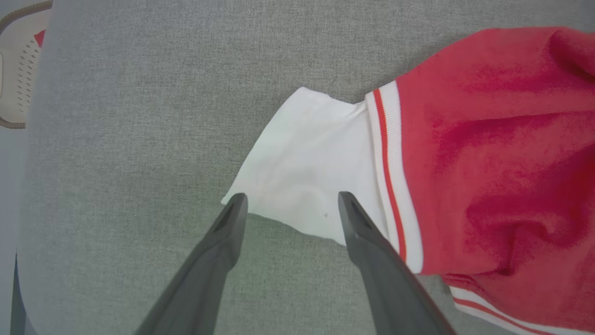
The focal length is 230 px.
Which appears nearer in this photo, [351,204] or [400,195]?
[351,204]

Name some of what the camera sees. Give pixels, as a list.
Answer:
- red scrap (41,37)
- beige perforated basket (18,70)

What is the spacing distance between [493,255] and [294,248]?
0.382 feet

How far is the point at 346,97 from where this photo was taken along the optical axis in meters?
0.157

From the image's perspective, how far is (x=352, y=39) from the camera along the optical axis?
162 mm

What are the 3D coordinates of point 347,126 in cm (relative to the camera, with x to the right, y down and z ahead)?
(3.3, -2.2, 14.7)

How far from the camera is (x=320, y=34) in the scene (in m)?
0.164

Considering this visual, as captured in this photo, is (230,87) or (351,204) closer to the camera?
(351,204)

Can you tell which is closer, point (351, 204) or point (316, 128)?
point (351, 204)

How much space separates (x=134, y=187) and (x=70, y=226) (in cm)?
5.9

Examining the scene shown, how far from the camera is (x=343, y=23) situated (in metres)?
0.164

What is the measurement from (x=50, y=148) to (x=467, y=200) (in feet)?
0.977

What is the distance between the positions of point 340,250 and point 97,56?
0.754 ft

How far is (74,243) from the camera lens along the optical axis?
158 millimetres

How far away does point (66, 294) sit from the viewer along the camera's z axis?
0.506 feet

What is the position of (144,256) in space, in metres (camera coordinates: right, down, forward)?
(-0.105, 0.066, 0.154)

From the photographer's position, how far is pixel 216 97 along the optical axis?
0.164 meters

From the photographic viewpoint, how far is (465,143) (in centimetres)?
14.2
